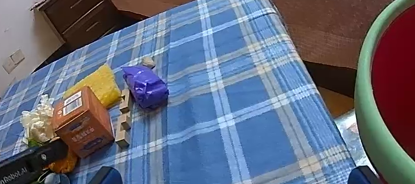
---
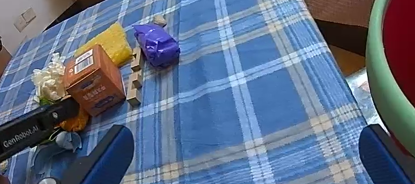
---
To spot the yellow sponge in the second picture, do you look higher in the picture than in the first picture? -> yes
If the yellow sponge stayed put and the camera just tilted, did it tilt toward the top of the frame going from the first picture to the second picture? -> no
